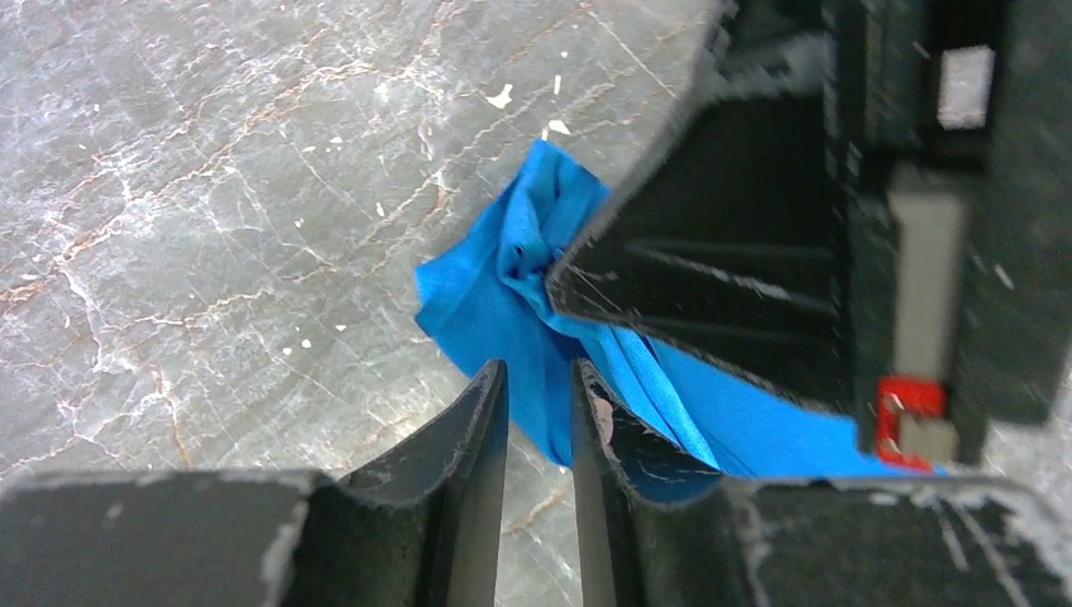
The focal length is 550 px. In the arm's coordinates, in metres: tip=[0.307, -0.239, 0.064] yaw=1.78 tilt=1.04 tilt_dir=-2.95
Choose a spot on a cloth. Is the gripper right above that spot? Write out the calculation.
Cloth: at (489, 319)
Going straight down, the gripper lands at: (534, 377)
Gap right in the picture ≈ -0.015 m
Gap up in the picture ≈ 0.021 m
Picture right, in the arm's axes = (cos(yaw), sin(yaw)) = (cos(1.78), sin(1.78)) = (-0.208, 0.978)
Picture up, in the arm's axes = (-sin(yaw), cos(yaw)) = (-0.978, -0.208)
Move = gap right · picture right + gap up · picture up = -0.015 · (-0.208, 0.978) + 0.021 · (-0.978, -0.208) = (-0.017, -0.019) m
Goal = tip + move = (0.307, -0.239) + (-0.017, -0.019) = (0.290, -0.258) m
Length of the move = √((-0.017)² + (-0.019)²) = 0.025 m
Lined up (within 0.02 m)? 0.025 ≥ 0.02, so no
